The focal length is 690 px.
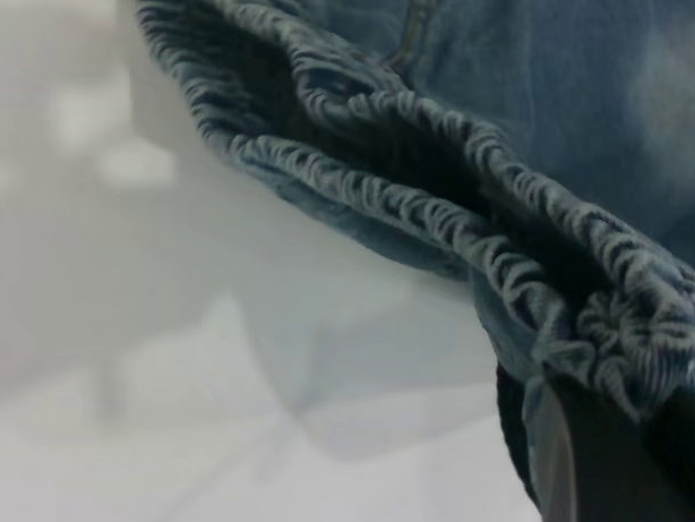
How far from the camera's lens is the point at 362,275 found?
30.9 cm

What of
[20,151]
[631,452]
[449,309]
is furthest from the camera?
[449,309]

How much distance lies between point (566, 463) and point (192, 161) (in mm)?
199

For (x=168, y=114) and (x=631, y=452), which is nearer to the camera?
(x=631, y=452)

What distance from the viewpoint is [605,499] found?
3.40 inches

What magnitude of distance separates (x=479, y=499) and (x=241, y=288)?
7.09 inches

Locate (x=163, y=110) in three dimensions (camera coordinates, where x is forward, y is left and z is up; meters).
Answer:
(0.260, 0.068, 0.056)

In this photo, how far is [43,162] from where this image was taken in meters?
0.246

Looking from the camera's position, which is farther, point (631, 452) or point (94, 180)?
point (94, 180)

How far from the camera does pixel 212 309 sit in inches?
11.08

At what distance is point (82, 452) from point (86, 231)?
86mm

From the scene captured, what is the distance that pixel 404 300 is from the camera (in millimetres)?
322

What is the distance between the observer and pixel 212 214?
275 mm

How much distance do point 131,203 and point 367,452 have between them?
0.159 meters

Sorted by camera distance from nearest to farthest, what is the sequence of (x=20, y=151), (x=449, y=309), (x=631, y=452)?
1. (x=631, y=452)
2. (x=20, y=151)
3. (x=449, y=309)

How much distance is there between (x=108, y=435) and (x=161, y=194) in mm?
97

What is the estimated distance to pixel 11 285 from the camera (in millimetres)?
248

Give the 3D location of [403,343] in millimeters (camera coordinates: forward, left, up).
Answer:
(327, -26, -39)

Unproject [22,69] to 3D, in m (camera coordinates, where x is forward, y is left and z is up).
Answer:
(0.238, 0.109, 0.064)

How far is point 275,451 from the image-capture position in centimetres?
30.6

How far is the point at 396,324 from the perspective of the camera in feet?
1.058
